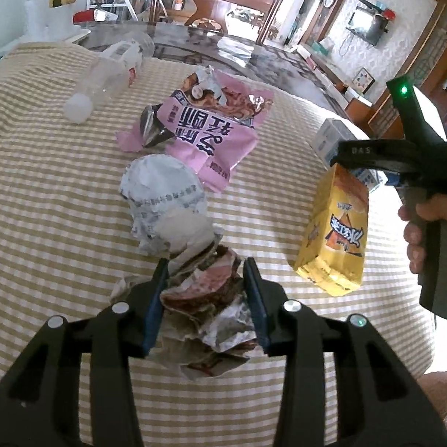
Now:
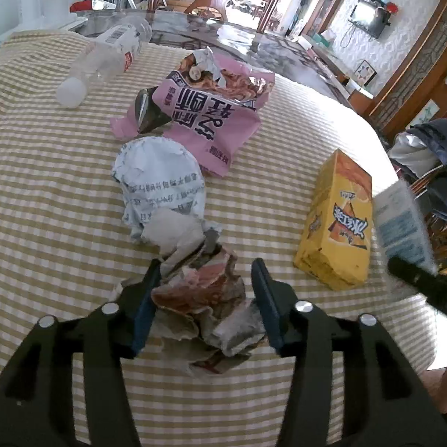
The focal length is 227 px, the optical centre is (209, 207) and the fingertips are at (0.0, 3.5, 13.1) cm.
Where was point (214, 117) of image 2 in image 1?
[214, 134]
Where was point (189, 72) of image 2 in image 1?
[191, 91]
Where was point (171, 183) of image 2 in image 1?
[174, 196]
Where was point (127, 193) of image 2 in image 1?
[134, 207]
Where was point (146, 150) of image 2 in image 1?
[150, 168]
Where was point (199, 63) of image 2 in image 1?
[201, 82]
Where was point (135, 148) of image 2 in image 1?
[139, 166]
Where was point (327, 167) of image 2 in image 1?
[326, 180]
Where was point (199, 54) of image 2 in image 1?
[201, 74]
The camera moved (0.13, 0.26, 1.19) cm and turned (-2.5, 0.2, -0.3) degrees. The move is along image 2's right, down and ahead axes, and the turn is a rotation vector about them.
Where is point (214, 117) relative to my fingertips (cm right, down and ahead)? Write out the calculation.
Same point in image 1: (214, 134)
Lens distortion: small
Corrected for the turn = (214, 134) rotated by (2.5, -0.2, 0.3) degrees = (214, 123)
Shift in y = 123 - 117 = 6 px, too small to triangulate
Depth by eye: about 15.6 cm
Right of the camera: about 0.3 cm
Down from the camera: about -6.5 cm
From the fingertips = (right, down, depth) - fingertips = (0.3, -6.5, 15.6) - (0.0, 3.5, 13.1) = (0.3, -10.0, 2.5) cm
Between the fingers? no
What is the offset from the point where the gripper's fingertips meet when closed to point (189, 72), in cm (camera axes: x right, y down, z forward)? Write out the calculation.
Same point in image 1: (191, 91)
Lens distortion: too large to triangulate
Depth by eye: about 15.3 cm
Right of the camera: about -1.5 cm
Down from the camera: about -10.4 cm
From the fingertips = (right, down, depth) - fingertips = (-1.5, -10.4, 15.3) - (0.0, 3.5, 13.1) = (-1.5, -13.9, 2.2) cm
Between the fingers? no
